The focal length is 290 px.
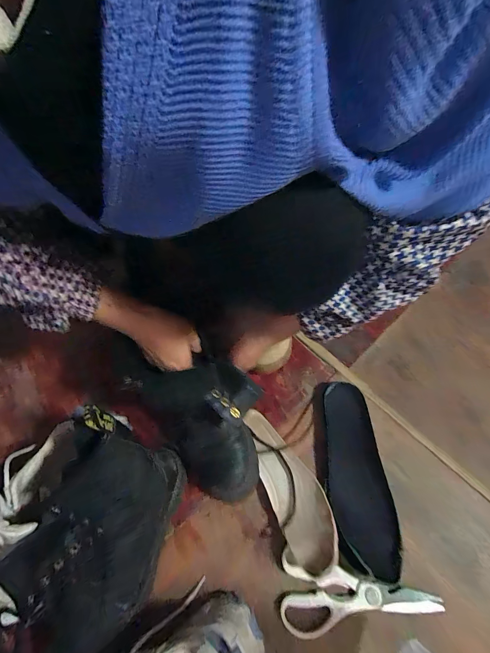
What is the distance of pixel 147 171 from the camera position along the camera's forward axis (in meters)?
0.138

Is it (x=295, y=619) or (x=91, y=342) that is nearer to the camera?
(x=295, y=619)

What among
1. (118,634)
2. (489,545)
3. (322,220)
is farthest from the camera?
(489,545)

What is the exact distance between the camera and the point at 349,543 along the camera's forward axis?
1.211 ft

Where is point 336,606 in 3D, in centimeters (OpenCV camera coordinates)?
(11.3, 34.7, 36.2)

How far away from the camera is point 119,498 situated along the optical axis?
1.058ft

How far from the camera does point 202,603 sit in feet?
1.181

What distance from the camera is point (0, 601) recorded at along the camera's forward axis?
0.343 m

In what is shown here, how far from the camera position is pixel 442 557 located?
0.387 meters

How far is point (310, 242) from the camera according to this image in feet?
1.074

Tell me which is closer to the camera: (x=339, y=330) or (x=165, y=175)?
(x=165, y=175)

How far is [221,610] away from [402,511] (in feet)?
0.885

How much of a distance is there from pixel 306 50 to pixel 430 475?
1.727ft

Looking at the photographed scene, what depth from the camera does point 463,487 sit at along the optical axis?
0.422m

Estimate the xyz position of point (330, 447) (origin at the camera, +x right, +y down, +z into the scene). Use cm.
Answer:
(13.0, 18.4, 44.4)

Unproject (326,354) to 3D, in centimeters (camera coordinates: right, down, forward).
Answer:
(14.8, 5.2, 53.1)

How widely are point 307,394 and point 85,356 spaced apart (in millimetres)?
402

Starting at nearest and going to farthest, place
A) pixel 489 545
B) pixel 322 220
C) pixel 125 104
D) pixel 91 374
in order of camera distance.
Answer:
1. pixel 125 104
2. pixel 322 220
3. pixel 489 545
4. pixel 91 374

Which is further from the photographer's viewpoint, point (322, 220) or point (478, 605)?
point (478, 605)

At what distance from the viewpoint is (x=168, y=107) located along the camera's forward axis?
11.6cm

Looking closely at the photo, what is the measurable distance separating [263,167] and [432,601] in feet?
1.714

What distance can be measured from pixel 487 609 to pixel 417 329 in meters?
0.552

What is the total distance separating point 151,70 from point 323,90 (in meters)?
0.065
